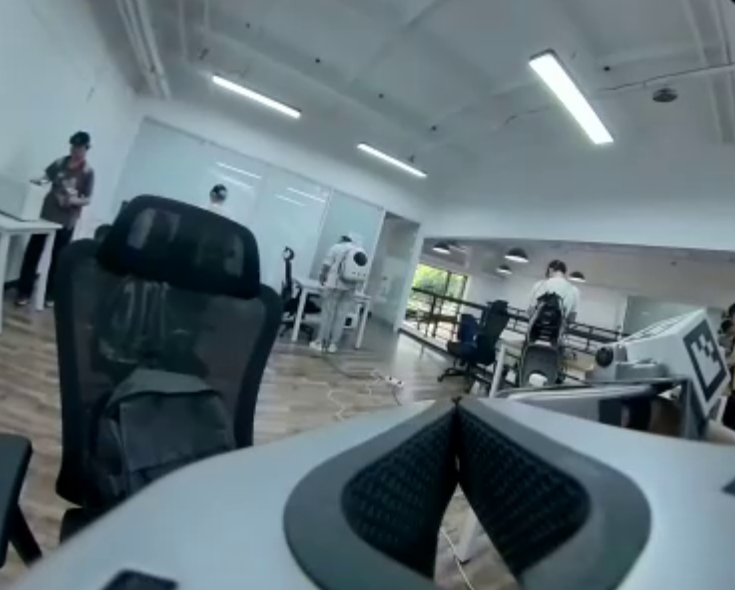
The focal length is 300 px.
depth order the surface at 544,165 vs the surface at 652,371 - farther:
the surface at 544,165
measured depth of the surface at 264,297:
80.1 centimetres
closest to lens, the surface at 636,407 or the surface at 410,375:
the surface at 636,407
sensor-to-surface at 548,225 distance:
344.7 centimetres
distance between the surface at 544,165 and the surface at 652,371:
442.7 centimetres
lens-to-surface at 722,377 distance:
12.2 centimetres
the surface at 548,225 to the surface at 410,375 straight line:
267.6 centimetres
